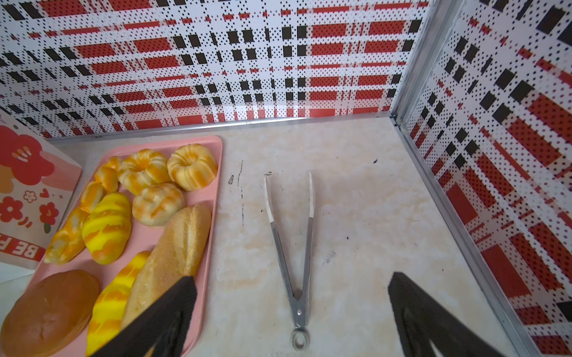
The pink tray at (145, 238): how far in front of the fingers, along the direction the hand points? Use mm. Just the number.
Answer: 198
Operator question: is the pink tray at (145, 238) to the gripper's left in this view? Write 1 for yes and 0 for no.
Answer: 1
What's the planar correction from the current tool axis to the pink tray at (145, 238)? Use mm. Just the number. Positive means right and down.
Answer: [-240, 155]
